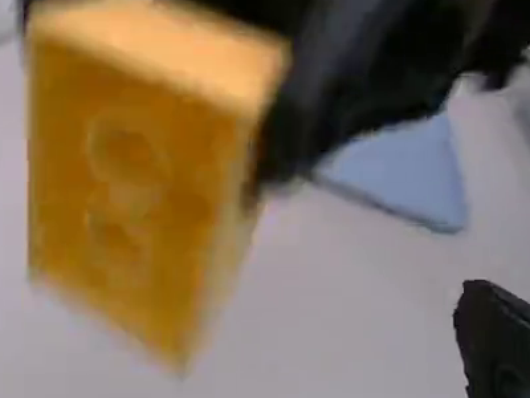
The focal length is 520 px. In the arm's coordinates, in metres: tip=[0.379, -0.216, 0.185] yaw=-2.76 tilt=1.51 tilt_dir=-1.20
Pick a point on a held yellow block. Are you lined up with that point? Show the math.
Held yellow block: at (129, 178)
Going straight down, the gripper lands at: (207, 311)
Offset right in the picture ≈ -0.016 m
Offset up in the picture ≈ -0.014 m (measured in the arm's xy plane; from this camera angle, the point appears above the landing spot)
Picture right, in the arm's axes = (cos(yaw), sin(yaw)) = (cos(-2.76), sin(-2.76)) = (-0.928, -0.372)
Picture up, in the arm's axes = (-sin(yaw), cos(yaw)) = (0.372, -0.928)
Move = offset right · picture right + offset up · picture up = -0.016 · (-0.928, -0.372) + (-0.014) · (0.372, -0.928) = (0.010, 0.019) m
New position = tip + move = (0.379, -0.216) + (0.010, 0.019) = (0.389, -0.197) m
Distance to move = √(0.010² + 0.019²) = 0.021 m
Lined up (within 0.02 m)? 0.021 ≥ 0.02, so no
